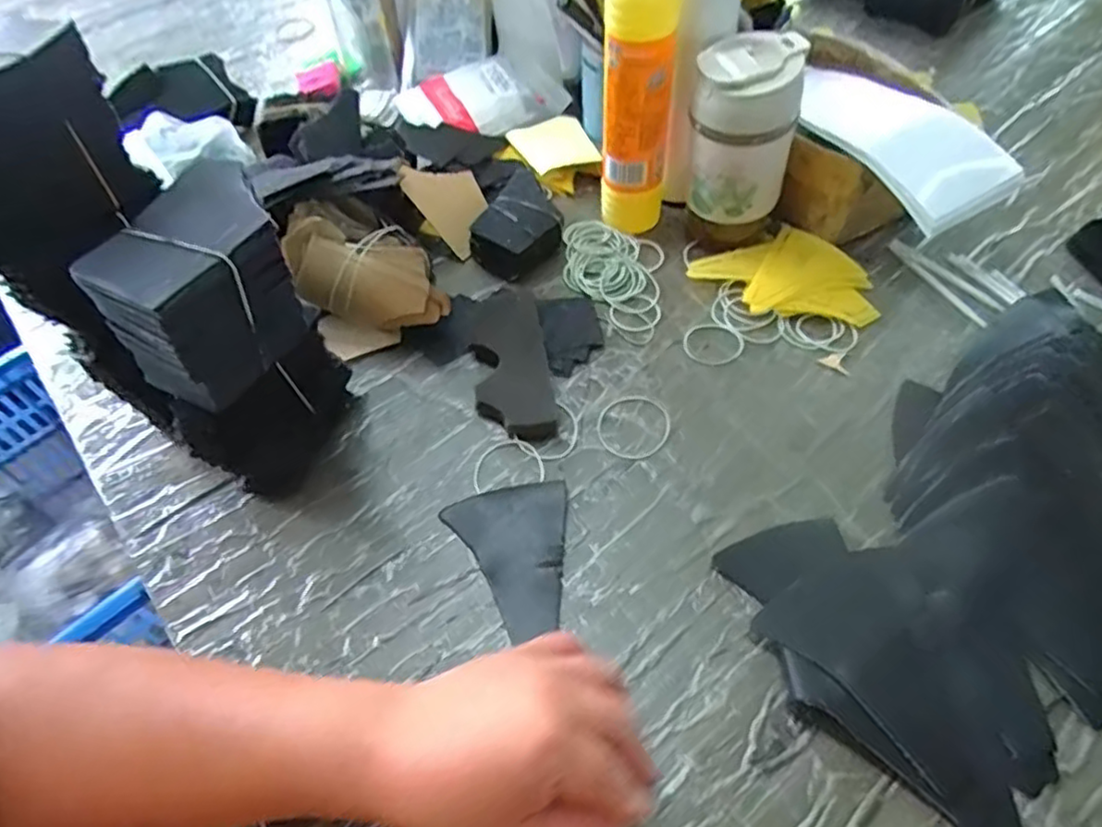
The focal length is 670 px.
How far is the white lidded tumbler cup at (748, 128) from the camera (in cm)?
53.5
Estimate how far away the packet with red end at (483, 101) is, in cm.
73.1
